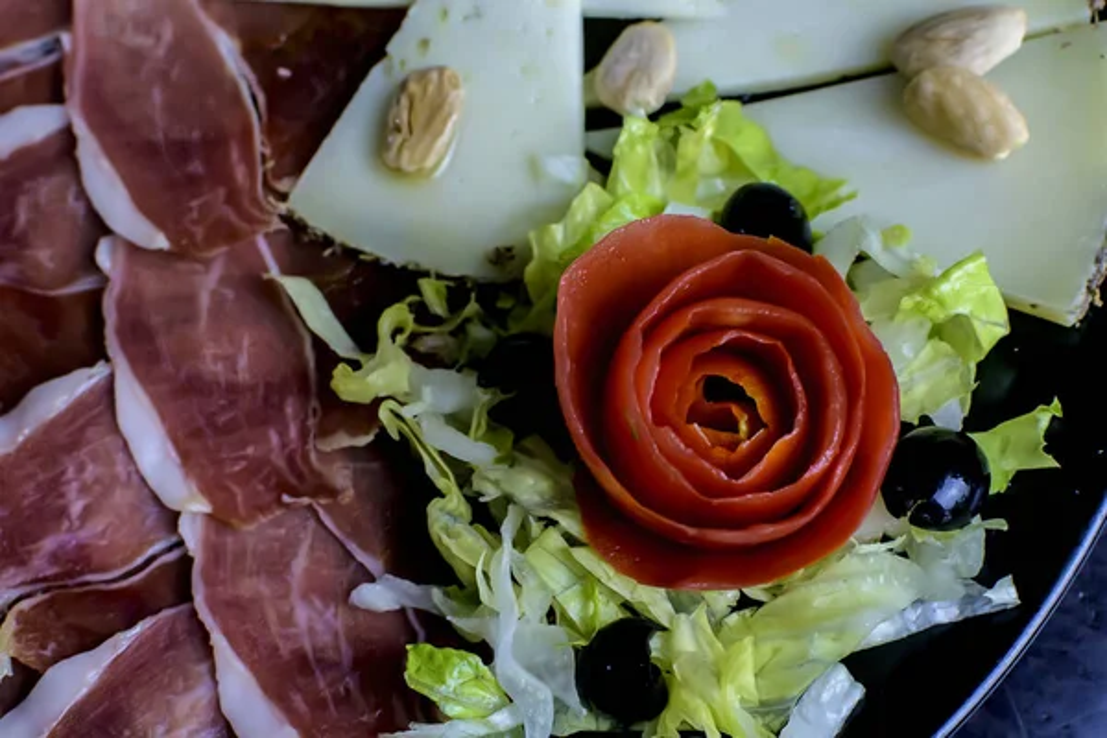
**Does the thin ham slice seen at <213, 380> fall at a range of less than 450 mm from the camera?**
yes

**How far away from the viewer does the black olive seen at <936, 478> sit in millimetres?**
290 mm.

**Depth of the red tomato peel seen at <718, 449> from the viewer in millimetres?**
About 278 mm.

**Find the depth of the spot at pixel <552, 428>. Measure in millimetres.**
It's 300 mm away.

